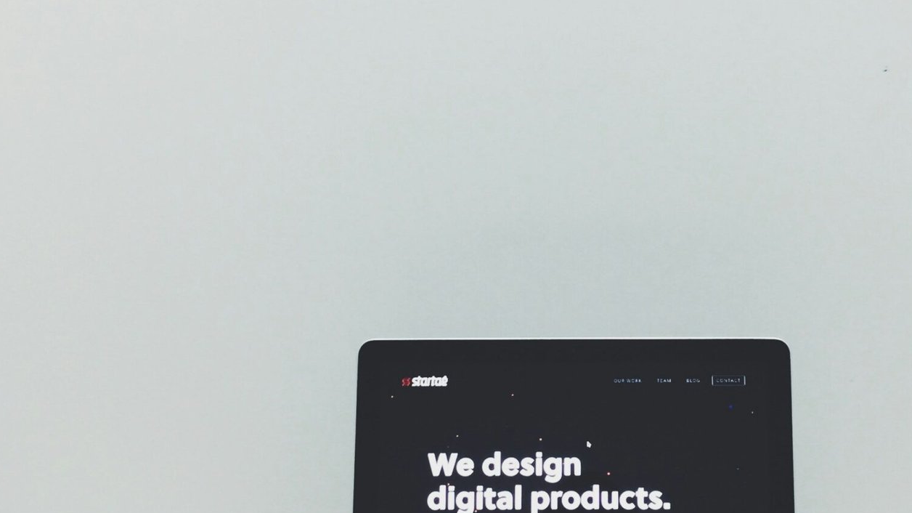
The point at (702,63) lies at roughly one hundred eighteen centimetres from the camera.
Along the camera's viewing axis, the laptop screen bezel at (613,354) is one hundred eight centimetres out.
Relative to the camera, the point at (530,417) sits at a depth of one hundred seven centimetres.
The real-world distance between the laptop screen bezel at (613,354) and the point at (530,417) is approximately eight centimetres.
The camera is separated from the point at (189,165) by one hundred nineteen centimetres.
